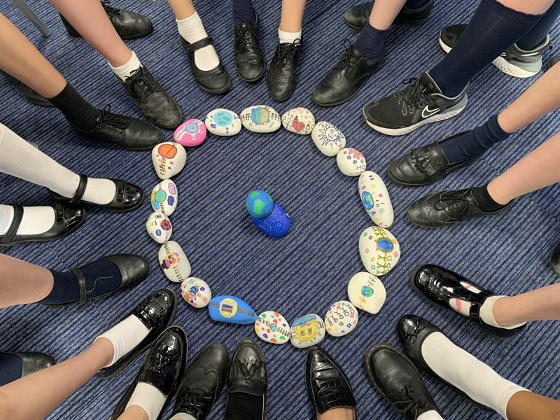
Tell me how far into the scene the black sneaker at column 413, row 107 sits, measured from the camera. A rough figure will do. It's 114 cm away.
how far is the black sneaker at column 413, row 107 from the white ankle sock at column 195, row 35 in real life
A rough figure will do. They're about 56 cm apart.
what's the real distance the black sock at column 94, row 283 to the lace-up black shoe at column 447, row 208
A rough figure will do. Straight line: 78 cm.
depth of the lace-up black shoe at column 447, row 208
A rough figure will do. The depth is 107 cm.
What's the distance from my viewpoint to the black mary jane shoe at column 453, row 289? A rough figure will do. Looks like 103 cm.
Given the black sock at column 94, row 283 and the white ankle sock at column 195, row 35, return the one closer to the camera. The black sock is closer.
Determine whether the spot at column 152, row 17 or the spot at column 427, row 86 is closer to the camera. I'd say the spot at column 427, row 86.
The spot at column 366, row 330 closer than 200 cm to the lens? yes
